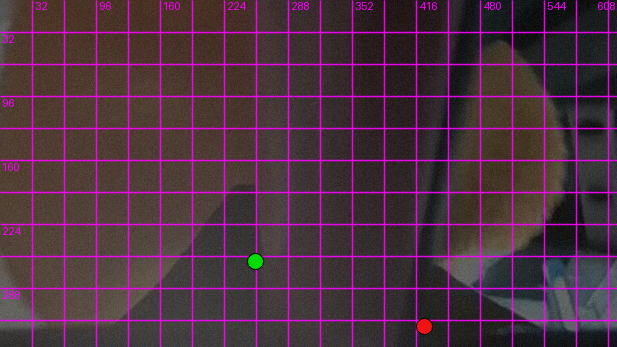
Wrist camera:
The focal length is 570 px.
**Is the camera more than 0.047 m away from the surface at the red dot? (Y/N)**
Y

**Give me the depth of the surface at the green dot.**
0.077 m

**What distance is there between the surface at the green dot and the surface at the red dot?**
0.024 m

